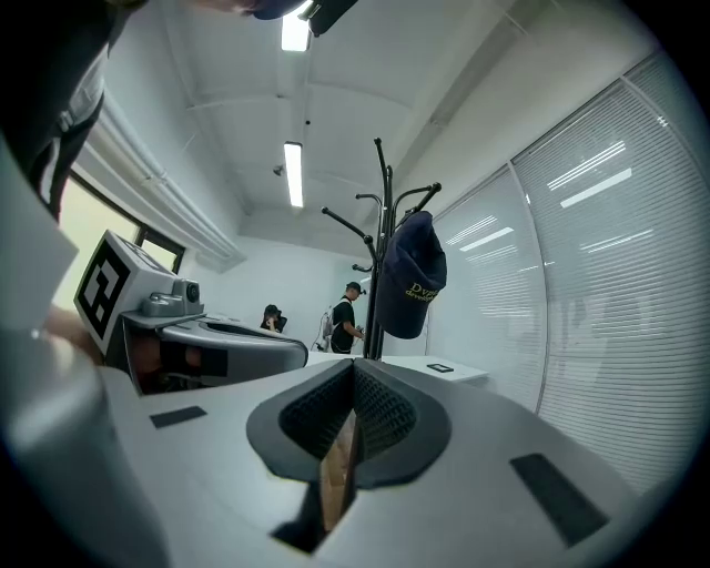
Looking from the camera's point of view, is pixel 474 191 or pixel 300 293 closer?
pixel 474 191

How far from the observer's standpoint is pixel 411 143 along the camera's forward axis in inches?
72.58

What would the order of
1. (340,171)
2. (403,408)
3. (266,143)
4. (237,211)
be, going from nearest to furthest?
(403,408) < (266,143) < (340,171) < (237,211)

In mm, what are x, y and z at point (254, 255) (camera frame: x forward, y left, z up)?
(3352, 2235, 577)

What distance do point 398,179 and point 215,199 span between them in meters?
3.32

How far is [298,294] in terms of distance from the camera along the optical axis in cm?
344.5

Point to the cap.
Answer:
(411, 277)

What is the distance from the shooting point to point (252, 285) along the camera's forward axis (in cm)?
325.1

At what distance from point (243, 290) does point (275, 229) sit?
1.53 meters

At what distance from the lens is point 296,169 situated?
1841mm

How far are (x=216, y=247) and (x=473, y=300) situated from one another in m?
4.13

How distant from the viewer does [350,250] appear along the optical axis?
3.86 meters

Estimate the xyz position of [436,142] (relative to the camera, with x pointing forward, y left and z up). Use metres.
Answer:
(1.785, -1.113, 1.925)

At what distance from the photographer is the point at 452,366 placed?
113.2cm

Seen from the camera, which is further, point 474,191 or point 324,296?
point 324,296

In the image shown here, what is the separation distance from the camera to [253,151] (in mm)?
1993

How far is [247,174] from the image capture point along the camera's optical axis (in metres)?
2.46

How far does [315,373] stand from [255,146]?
3175mm
